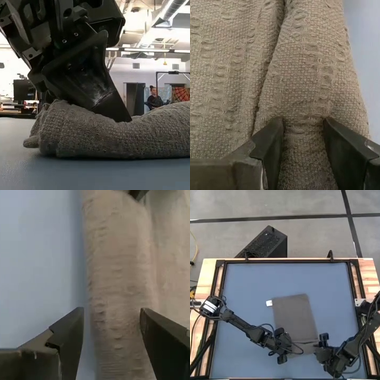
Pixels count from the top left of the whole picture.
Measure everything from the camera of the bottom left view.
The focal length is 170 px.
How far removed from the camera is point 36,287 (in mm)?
154

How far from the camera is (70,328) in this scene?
0.074m

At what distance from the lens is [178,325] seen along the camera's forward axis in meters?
0.078

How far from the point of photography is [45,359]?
47mm

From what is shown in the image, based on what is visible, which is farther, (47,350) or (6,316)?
(6,316)

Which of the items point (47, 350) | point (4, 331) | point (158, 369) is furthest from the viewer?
point (4, 331)

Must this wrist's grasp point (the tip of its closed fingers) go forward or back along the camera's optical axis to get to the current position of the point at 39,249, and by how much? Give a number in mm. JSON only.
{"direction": "forward", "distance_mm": 58}

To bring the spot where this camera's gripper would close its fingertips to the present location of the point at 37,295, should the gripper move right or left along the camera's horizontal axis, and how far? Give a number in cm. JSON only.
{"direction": "left", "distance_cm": 6.1}

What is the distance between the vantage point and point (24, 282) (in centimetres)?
15.2

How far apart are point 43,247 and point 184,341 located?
147 mm

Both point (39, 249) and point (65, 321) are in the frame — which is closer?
point (65, 321)

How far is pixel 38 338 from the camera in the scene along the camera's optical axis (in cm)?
6.5

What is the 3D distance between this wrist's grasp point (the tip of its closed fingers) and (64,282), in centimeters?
7.1

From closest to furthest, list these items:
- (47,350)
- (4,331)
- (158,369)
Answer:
1. (47,350)
2. (158,369)
3. (4,331)

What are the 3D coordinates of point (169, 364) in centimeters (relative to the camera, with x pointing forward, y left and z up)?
(7.1, -3.1, -3.4)

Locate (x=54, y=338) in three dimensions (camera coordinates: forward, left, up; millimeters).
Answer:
(65, 16, -20)

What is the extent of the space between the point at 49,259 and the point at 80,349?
102 mm

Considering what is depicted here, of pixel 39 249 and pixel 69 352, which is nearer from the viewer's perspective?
pixel 69 352

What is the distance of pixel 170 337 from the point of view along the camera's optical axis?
0.070m

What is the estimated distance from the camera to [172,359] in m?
0.069

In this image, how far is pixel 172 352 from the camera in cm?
6.9

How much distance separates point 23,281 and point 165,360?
0.128 m

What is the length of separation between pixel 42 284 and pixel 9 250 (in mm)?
44

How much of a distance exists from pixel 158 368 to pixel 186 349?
2.7 centimetres

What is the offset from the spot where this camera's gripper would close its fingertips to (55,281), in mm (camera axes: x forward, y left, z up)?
(52, 47, 22)

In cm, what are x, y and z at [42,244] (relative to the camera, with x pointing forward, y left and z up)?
(17.0, 5.2, 4.0)

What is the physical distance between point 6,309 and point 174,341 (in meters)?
0.126
